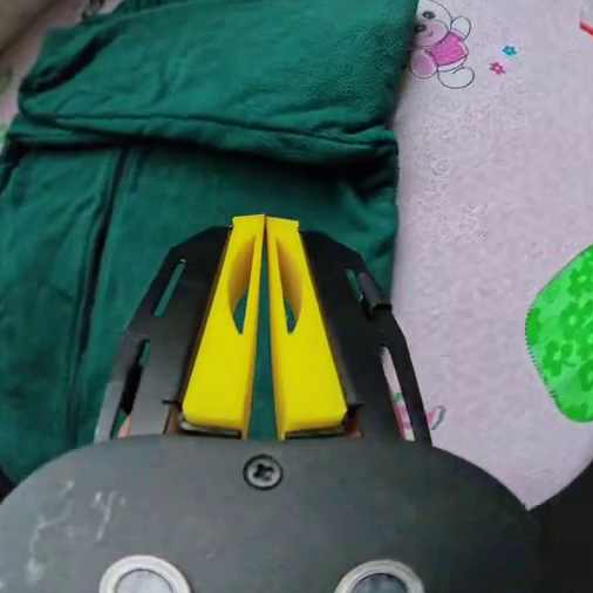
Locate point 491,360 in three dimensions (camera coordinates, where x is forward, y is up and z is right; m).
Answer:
(0.224, -0.053, 0.145)

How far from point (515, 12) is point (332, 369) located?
0.414m

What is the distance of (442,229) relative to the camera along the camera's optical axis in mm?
236

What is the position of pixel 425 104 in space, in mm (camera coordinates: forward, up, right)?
(241, 160, 119)

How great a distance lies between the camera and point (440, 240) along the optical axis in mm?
236

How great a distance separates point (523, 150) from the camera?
0.222m

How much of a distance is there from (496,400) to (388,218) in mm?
161

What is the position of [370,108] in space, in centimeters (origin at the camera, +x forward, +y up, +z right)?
(21.8, 13.9, 6.0)

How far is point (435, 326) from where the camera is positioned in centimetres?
23.4

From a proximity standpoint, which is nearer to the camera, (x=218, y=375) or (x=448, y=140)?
(x=218, y=375)

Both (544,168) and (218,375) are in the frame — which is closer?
(218,375)

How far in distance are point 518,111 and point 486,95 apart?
33mm

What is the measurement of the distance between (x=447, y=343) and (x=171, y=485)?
0.225 m

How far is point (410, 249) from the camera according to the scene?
24.0 cm

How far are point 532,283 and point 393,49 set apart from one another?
21.8 cm

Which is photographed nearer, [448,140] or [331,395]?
[331,395]

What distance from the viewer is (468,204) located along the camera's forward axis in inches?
9.15

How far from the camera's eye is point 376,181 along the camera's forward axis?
0.771 feet

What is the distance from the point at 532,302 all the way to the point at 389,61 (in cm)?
22.3

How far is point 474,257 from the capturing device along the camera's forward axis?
0.231 m

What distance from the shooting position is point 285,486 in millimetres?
50
